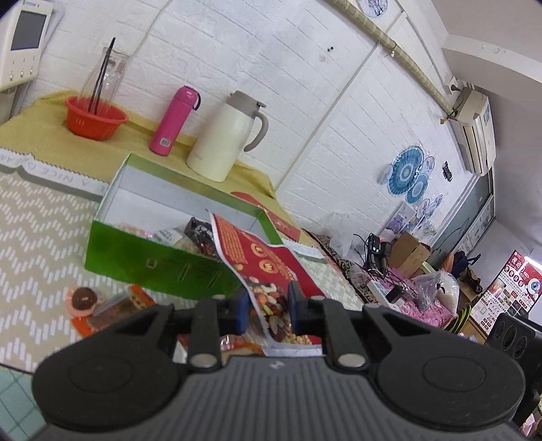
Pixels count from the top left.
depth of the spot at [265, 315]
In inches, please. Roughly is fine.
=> It's roughly 5 inches from the lens.
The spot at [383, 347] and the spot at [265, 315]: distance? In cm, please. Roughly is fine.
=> Around 8 centimetres, point to point.
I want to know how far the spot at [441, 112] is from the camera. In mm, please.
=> The depth is 1125 millimetres.
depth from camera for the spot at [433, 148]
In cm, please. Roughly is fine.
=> It's 127 centimetres away.
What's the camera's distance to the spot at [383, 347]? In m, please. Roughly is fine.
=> Somewhere near 0.07 metres.
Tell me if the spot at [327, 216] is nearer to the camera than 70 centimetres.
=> No
